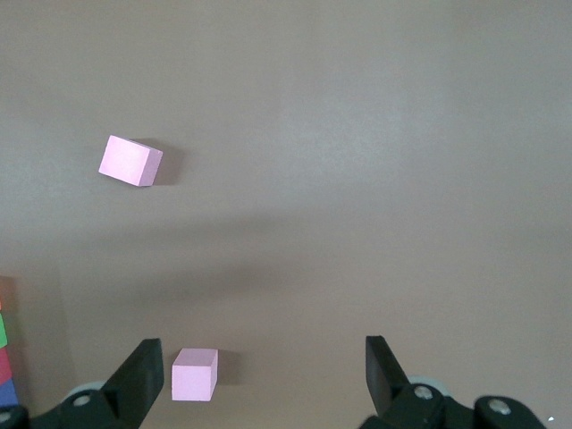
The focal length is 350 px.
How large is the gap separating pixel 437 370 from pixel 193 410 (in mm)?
443

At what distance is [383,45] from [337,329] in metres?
0.480

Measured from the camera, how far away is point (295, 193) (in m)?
0.577

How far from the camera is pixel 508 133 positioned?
22.32 inches

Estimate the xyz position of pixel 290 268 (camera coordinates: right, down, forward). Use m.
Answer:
(0.005, 0.090, 0.591)

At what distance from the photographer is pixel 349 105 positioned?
562 mm

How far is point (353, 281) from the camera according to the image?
594mm

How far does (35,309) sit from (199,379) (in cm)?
31.8

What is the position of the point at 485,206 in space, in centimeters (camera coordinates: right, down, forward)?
(33.4, -1.5, 58.1)

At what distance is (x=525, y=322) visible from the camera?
1.977 ft

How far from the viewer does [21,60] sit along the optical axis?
551mm

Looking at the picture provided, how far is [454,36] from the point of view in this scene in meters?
0.551

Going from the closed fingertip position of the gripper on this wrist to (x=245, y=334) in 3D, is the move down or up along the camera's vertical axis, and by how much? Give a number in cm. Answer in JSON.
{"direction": "down", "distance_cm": 14.8}

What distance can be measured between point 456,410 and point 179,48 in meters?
0.599

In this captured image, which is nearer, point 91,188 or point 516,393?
point 91,188

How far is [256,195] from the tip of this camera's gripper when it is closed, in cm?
42.6

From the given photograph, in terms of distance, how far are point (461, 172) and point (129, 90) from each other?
1.848ft

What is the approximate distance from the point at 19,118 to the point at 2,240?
0.684ft

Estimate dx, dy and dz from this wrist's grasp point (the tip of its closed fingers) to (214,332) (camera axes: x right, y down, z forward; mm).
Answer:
(-118, 145, 439)

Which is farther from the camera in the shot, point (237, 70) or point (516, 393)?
point (516, 393)

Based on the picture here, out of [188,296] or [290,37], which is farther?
[188,296]

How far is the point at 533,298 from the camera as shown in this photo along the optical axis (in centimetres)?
59.8

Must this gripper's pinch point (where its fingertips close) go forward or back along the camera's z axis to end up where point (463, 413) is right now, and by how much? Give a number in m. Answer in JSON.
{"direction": "back", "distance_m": 0.063}

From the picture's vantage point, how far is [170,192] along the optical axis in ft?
1.889

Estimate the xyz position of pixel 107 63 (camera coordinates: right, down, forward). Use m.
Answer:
(-0.291, -0.245, 0.553)
